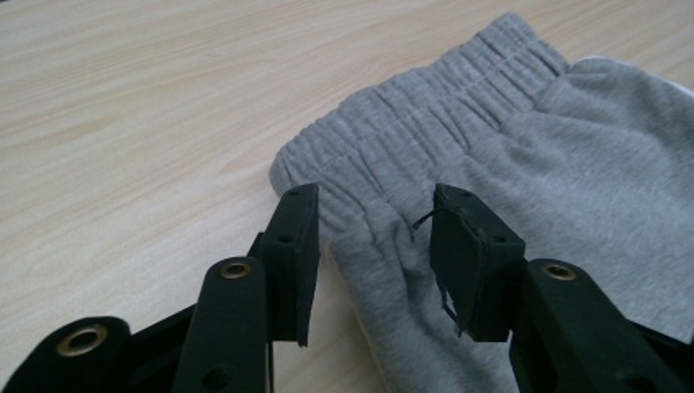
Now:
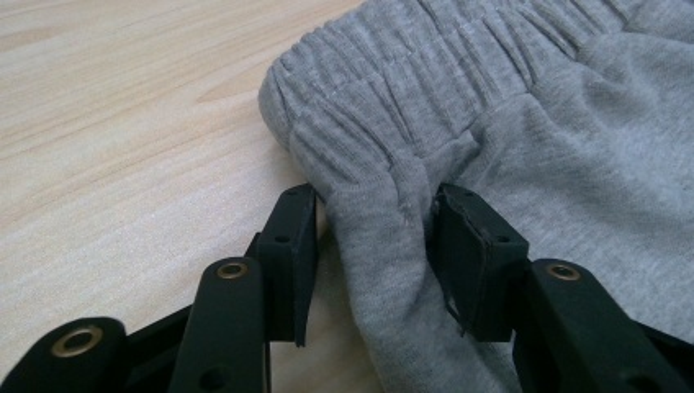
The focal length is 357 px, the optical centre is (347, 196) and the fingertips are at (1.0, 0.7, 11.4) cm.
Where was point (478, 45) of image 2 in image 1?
[426, 124]
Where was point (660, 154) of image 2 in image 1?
[574, 196]
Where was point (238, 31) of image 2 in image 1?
[247, 114]
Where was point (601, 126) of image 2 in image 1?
[522, 176]
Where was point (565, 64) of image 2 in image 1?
[491, 134]
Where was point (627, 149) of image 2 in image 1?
[549, 193]
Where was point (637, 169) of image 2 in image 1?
[557, 205]
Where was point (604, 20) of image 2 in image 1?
[520, 102]
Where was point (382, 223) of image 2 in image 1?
[363, 258]
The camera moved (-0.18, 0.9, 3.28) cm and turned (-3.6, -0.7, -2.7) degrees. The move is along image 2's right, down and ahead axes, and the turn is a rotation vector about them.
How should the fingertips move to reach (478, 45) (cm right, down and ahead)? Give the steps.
Match in image 1: (426, 124)
Lens distortion: small
Corrected for the turn = (426, 124) rotated by (3.6, 0.7, 2.7) degrees = (436, 104)
Shift in y = 104 − 45 = 59 px
Pixels from centre = 104 − 196 = -92 px
Depth = (focal length × move down − pixels from centre × move ahead) / shift = (357 × 0.9 − (-92) × 3.28) / 59 = (321.3 − (-301.76)) / 59 = 623.06 / 59 = 10.6 cm
Right of the camera = (x − centre x) × depth / focal length = (478 − 347) × 10.6 / 357 = 3.9 cm
Down from the camera = (y − centre y) × depth / focal length = (45 − 196) × 10.6 / 357 = -4.5 cm
From the fingertips = (right, down, depth) − fingertips = (3.9, -4.5, 10.6) − (1.0, 0.7, 11.4) = (2.9, -5.2, -0.8) cm
Is that point where the fingertips would close? no
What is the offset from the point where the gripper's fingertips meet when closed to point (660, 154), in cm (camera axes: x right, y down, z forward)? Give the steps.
Match in image 1: (574, 196)
Lens distortion: small
Corrected for the turn = (574, 196) rotated by (3.6, 0.7, 2.7) degrees = (581, 184)
Shift in x = 581 − 660 = -79 px
Pixels from centre = 581 − 347 = 234 px
Depth = (focal length × move right − pixels from centre × move ahead) / shift = (357 × (-0.18) − 234 × 3.28) / (-79) = (-64.26 − 767.52) / (-79) = -831.78 / (-79) = 10.5 cm
Right of the camera = (x − centre x) × depth / focal length = (660 − 347) × 10.5 / 357 = 9.2 cm
Down from the camera = (y − centre y) × depth / focal length = (154 − 196) × 10.5 / 357 = -1.2 cm
From the fingertips = (right, down, depth) − fingertips = (9.2, -1.2, 10.5) − (1.0, 0.7, 11.4) = (8.2, -1.9, -0.9) cm
Is that point where the fingertips would close? no
